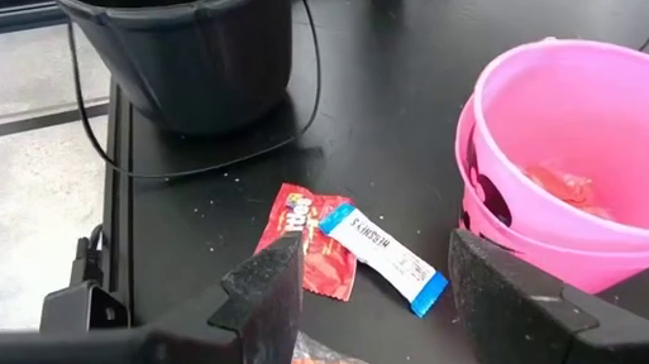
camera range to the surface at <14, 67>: 183.3 centimeters
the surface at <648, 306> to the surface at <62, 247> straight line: 141.0 centimeters
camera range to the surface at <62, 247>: 125.2 centimeters
